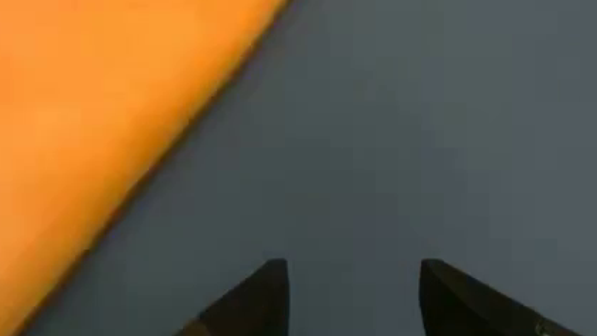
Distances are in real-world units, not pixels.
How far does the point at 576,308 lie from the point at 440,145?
7.7 centimetres

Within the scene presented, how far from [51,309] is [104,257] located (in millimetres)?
20

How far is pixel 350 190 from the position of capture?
15.1 cm

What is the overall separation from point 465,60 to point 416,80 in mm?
22

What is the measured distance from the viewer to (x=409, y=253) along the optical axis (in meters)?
0.151

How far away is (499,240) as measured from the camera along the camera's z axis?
0.158 meters

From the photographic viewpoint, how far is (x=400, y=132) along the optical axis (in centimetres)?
16.1

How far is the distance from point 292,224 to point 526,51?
0.374 ft

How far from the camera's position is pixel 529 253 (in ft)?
0.522

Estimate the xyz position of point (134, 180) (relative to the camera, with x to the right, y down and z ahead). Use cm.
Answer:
(-4.9, 0.4, 13.9)

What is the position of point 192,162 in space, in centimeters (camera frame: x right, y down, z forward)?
(-3.3, -0.2, 14.4)

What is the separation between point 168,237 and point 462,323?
0.090 meters

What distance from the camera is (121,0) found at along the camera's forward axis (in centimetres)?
14.9

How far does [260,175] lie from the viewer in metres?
0.148

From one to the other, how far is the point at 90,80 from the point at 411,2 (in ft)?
0.376

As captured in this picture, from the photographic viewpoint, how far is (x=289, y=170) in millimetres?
149

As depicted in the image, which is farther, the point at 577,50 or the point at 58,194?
the point at 577,50

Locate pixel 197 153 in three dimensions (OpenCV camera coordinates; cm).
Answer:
(-3.1, -0.4, 14.6)

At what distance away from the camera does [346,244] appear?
148mm
